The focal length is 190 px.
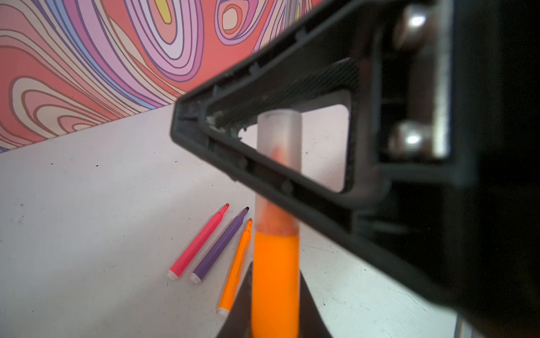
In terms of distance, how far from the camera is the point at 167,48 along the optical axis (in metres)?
0.508

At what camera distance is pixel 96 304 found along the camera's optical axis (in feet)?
0.719

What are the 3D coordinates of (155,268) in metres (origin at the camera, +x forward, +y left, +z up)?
(0.251, 0.155, -0.128)

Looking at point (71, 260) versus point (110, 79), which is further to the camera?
point (110, 79)

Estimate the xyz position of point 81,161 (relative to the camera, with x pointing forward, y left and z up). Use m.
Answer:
(0.365, 0.369, 0.007)

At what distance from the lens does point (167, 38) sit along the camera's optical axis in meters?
0.498

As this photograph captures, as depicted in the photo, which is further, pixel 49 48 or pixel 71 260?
pixel 49 48

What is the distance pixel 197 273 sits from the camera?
238mm

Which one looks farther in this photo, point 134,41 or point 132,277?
point 134,41

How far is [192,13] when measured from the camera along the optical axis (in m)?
0.511

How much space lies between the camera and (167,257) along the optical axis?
0.856 feet

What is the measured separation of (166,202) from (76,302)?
14.4cm

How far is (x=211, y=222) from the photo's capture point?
290 mm

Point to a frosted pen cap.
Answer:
[279, 138]

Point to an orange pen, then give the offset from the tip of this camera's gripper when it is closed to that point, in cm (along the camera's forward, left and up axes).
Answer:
(274, 278), offset (-3.9, -0.1, 2.0)

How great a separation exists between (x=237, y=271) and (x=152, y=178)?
9.19 inches

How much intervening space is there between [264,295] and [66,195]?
0.425 m

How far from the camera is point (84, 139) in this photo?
1.341 feet

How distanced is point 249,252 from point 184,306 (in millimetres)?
96
